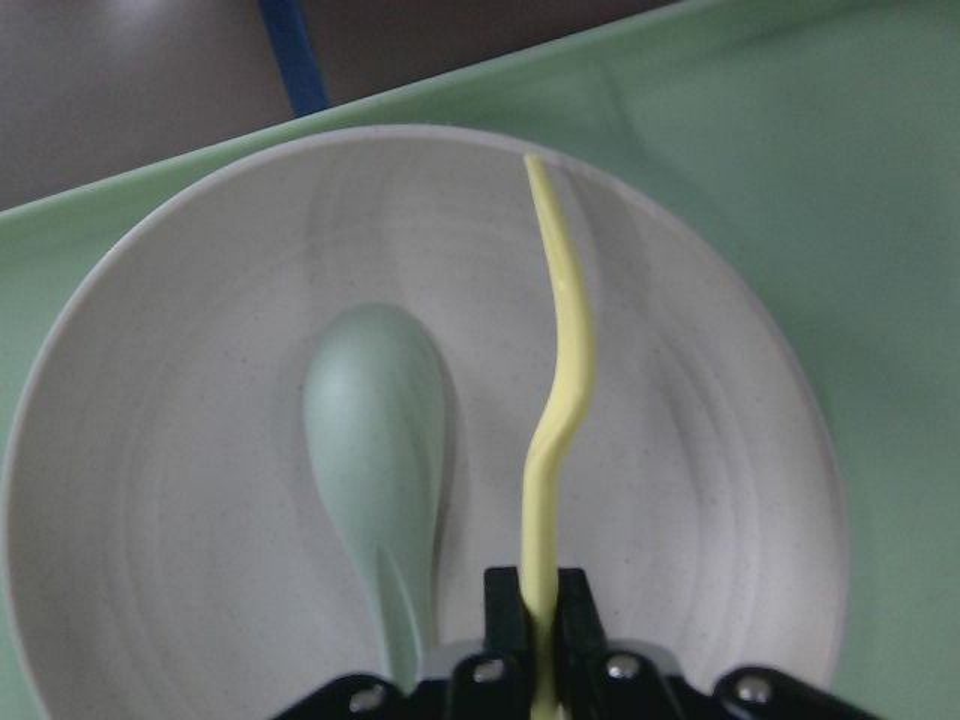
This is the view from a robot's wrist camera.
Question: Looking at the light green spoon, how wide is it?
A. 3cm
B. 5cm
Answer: A

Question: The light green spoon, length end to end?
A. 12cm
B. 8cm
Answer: B

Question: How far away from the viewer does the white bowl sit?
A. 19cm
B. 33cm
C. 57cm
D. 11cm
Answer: A

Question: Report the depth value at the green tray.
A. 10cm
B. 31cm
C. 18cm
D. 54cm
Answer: C

